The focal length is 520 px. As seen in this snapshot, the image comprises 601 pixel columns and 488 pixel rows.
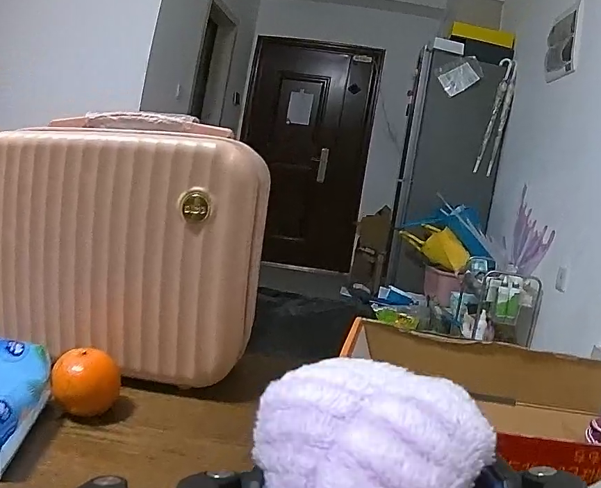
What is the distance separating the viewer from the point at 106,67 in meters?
2.570

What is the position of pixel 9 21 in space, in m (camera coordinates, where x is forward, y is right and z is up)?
(2.563, -1.778, 1.379)

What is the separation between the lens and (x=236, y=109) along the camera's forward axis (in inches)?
180.40

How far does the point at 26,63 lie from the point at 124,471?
296.2cm

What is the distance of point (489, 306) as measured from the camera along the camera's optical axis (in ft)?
6.359

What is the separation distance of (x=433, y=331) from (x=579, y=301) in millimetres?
1029

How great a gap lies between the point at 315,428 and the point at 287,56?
489.9 cm

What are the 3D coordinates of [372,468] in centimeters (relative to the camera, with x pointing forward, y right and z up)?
(9.5, 1.3, -4.4)

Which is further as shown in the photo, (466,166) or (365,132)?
(365,132)

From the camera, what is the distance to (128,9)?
8.259ft

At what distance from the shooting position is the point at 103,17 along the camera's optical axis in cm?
253.2

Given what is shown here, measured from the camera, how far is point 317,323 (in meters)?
1.258

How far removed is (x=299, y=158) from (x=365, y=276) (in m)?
1.252

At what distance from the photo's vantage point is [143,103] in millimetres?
2627

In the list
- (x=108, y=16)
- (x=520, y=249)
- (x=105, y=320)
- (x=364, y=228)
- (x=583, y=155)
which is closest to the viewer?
(x=105, y=320)

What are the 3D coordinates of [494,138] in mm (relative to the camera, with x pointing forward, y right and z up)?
(2894, 1119, 653)

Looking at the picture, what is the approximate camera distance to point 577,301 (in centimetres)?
160.3

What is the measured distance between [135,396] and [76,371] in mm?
79

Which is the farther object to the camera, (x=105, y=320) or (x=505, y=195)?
(x=505, y=195)

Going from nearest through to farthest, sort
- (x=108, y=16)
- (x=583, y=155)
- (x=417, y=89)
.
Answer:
(x=583, y=155) → (x=108, y=16) → (x=417, y=89)

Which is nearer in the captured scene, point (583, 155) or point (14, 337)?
point (14, 337)

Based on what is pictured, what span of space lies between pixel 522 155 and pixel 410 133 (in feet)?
2.309

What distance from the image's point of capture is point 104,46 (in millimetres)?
2555
